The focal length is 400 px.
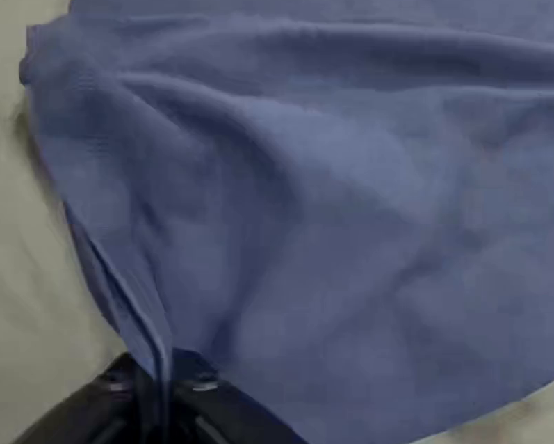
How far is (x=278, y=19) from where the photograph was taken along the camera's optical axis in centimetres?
18.7

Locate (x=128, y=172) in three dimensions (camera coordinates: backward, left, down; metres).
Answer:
(-0.151, 0.059, -0.020)

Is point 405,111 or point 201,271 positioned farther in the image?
point 405,111

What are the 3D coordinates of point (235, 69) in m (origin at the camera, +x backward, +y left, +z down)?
(-0.178, 0.017, -0.072)

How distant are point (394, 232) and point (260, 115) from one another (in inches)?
3.21

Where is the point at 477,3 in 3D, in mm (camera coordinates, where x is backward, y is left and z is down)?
(-246, -159, -148)

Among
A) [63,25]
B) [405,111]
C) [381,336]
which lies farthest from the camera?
[405,111]

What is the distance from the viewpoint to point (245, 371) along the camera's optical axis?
0.15 m

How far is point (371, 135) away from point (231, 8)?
95mm

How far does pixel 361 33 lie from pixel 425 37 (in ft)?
0.15

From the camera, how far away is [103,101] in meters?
0.15

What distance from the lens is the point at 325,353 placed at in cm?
16.2

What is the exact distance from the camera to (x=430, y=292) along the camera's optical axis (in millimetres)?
186

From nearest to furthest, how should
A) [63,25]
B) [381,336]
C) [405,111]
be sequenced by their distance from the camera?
[63,25] → [381,336] → [405,111]

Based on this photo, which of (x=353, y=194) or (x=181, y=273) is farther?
(x=353, y=194)

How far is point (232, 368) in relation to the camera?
5.80 inches

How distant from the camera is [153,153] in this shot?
152 mm

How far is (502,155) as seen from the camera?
226 mm

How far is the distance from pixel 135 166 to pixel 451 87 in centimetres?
18.8

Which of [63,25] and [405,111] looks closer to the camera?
[63,25]

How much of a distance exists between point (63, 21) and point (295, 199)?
12.9cm

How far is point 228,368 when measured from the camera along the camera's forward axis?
14.7 cm
